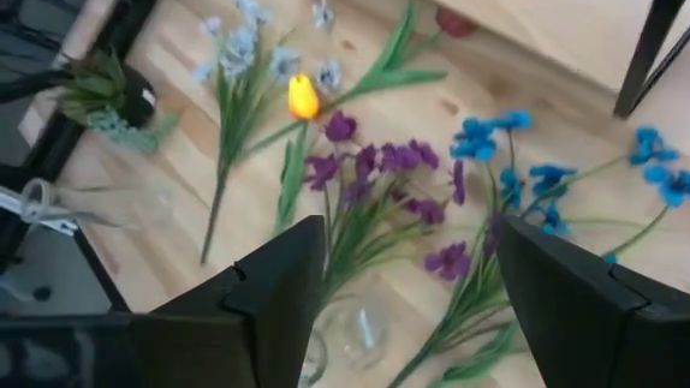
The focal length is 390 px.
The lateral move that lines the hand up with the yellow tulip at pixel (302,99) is 9 centimeters to the left.
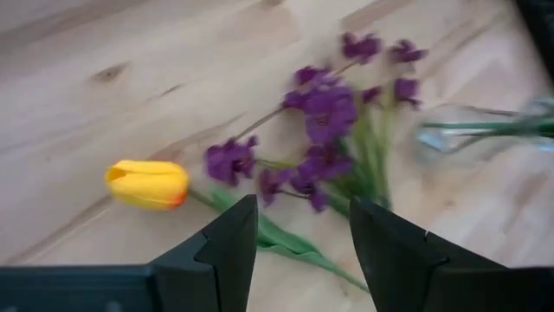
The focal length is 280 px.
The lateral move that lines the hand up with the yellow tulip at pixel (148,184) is 9 centimeters to the left.
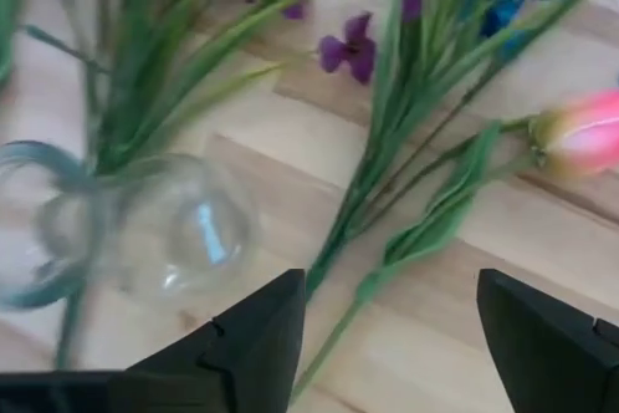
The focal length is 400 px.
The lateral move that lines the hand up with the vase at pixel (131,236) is 13 centimeters to the left.
